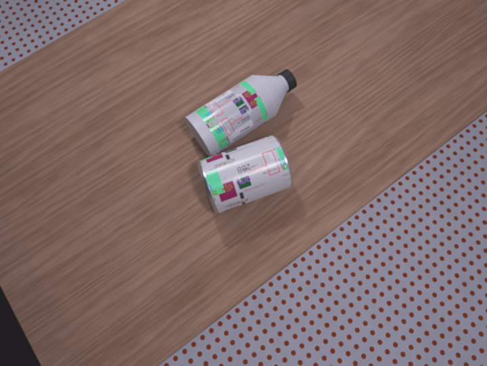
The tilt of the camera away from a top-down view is 16°.
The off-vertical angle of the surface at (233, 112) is 72°.
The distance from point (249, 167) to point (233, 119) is 0.075 meters.
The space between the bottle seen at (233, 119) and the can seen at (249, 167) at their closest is 0.005 meters.
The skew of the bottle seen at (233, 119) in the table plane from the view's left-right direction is 35°.
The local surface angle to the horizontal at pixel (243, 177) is 22°.
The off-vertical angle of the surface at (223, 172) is 89°.
